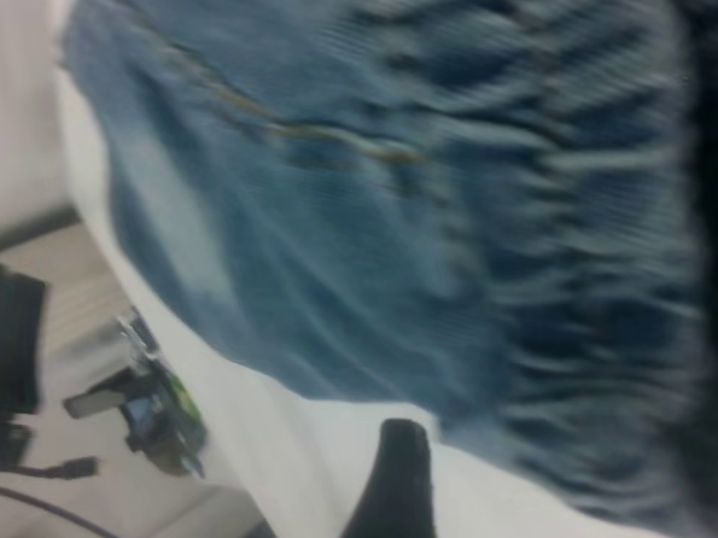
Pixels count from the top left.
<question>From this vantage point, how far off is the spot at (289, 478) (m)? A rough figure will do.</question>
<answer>0.7 m</answer>
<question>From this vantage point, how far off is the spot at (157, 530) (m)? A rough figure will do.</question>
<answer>3.3 m</answer>
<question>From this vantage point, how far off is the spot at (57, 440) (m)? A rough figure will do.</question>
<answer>3.1 m</answer>
